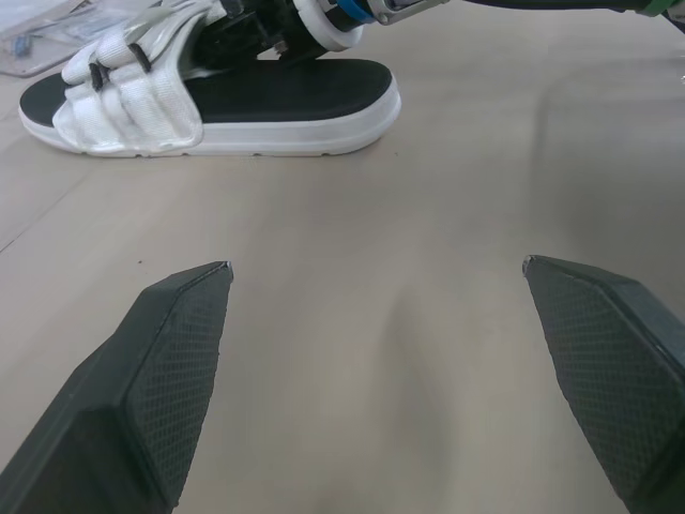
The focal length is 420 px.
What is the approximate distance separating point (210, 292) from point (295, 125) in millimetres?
162

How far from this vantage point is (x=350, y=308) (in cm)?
16.6

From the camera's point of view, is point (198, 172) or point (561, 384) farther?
point (198, 172)

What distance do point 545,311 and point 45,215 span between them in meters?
0.249

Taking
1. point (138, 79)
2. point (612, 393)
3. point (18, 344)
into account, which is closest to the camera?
point (612, 393)

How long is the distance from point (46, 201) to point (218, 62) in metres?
0.128

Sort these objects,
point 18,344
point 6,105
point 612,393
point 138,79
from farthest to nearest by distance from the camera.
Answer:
point 6,105
point 138,79
point 18,344
point 612,393

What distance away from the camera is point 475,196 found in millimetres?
210

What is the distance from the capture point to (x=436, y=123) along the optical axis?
0.860 ft

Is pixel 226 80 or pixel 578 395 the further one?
pixel 226 80

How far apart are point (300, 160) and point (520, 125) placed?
135 millimetres

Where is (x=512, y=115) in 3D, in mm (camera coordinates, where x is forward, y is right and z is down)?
(263, 105, -89)

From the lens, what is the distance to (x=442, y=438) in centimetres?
13.2

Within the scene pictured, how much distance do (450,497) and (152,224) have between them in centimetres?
18.1

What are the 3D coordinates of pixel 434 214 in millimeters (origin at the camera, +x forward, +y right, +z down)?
(203, 43, -20)

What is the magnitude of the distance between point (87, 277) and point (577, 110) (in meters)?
0.291

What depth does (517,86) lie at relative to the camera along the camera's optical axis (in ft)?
0.948

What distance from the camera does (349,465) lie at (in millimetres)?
127

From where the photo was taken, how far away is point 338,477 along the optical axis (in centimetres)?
12.4

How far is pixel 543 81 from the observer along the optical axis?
0.956ft

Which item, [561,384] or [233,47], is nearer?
[561,384]

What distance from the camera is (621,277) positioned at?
7.4cm

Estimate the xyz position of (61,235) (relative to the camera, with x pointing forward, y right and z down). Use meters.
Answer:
(0.213, -0.145, -0.011)
